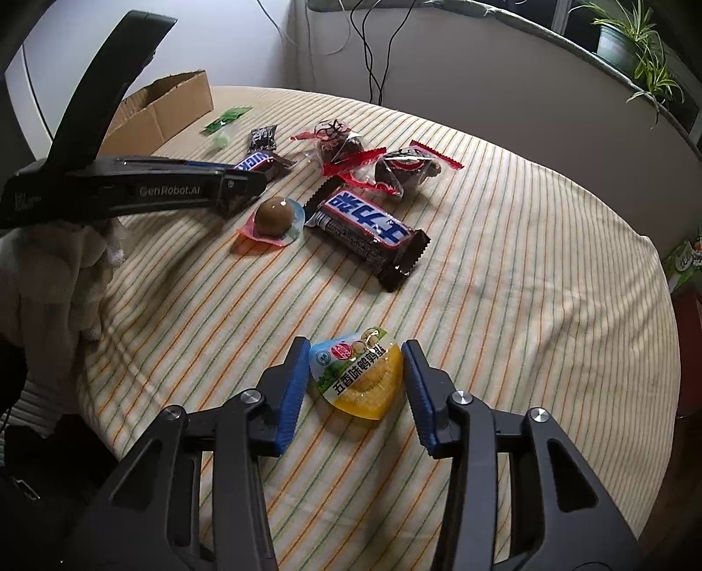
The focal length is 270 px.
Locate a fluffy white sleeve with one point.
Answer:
(57, 281)

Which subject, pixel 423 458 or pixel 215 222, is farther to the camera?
pixel 215 222

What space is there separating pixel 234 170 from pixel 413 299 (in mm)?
137

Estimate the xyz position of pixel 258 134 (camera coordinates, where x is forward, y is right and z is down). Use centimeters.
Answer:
(22.4, -9.1, -13.8)

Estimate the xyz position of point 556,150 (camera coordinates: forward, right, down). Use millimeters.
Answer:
(410, 442, -273)

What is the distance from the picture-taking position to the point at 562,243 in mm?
174

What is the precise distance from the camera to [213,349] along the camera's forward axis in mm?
126

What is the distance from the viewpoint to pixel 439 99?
0.478 meters

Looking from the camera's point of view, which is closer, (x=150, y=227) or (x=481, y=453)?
(x=481, y=453)

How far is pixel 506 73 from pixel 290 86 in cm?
54.9

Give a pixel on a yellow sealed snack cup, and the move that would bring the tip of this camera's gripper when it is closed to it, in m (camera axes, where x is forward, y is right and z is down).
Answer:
(358,382), offset (-0.023, 0.001, 0.007)

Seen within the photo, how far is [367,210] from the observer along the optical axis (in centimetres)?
15.4

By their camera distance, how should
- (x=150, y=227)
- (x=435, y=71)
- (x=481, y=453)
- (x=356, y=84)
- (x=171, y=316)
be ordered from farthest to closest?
(x=356, y=84) → (x=435, y=71) → (x=150, y=227) → (x=171, y=316) → (x=481, y=453)

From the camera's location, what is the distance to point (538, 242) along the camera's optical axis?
6.84 inches

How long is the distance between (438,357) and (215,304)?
0.410 feet

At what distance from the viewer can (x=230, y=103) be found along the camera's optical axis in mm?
297

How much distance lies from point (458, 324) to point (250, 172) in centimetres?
16.4

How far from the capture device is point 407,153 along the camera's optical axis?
0.569ft

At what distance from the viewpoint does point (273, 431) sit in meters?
0.064
